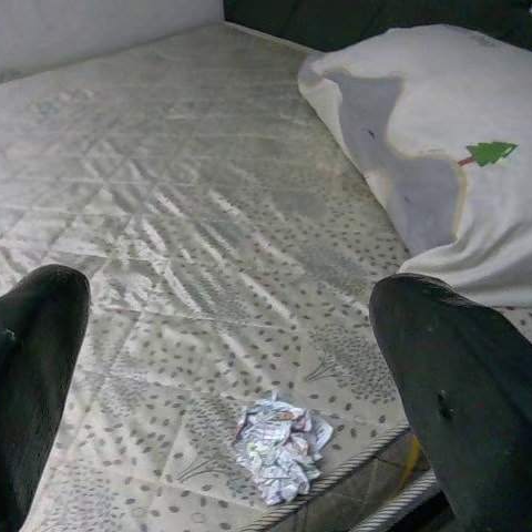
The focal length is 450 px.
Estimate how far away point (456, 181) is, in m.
0.506
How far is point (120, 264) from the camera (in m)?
0.628
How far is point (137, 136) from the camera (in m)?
0.918
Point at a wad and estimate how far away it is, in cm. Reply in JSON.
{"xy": [280, 447], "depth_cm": 39.0}
